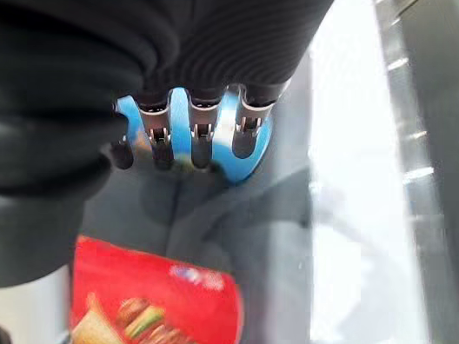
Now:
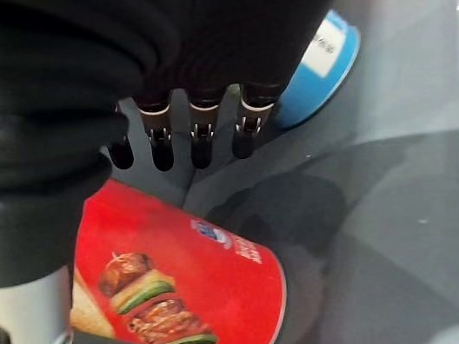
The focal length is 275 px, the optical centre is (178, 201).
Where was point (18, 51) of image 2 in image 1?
on the gripper
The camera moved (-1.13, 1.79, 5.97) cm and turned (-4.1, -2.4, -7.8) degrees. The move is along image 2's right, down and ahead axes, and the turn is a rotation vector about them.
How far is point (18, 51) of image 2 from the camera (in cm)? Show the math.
In image 1: it moves with the camera, so can't triangulate
Estimated depth ≈ 4.2 cm
